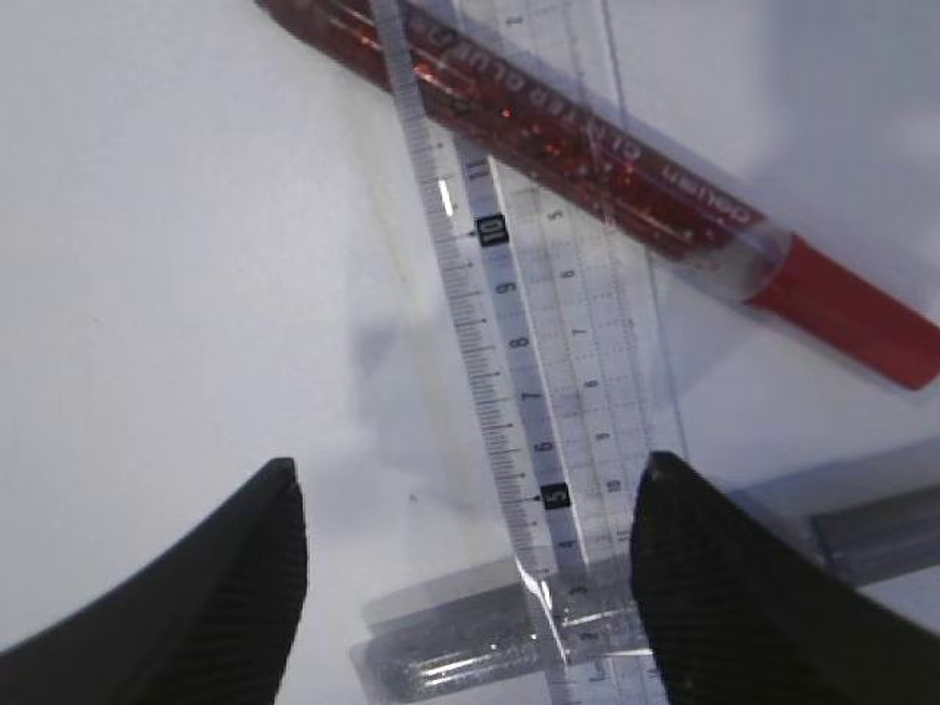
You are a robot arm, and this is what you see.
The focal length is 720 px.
[INFO] fingertip distance (the ruler @ (536, 369)): 0.9 in.
